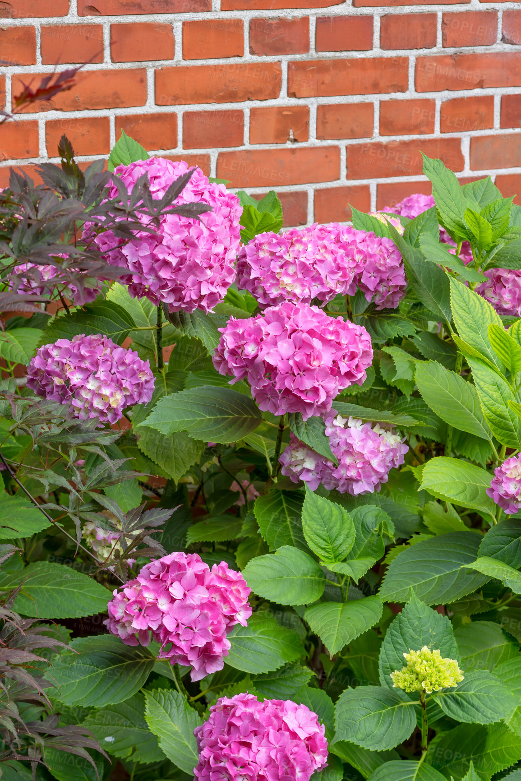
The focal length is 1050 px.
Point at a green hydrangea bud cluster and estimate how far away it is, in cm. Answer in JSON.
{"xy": [426, 672], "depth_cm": 100.6}
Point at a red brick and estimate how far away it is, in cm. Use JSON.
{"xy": [94, 90], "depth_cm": 170.8}
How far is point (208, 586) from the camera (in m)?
1.064
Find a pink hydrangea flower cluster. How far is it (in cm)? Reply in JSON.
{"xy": [321, 266], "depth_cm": 125.9}
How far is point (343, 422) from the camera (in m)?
1.230
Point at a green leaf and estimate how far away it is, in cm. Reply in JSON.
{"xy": [205, 415], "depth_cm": 119.2}
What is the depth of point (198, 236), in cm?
117.4
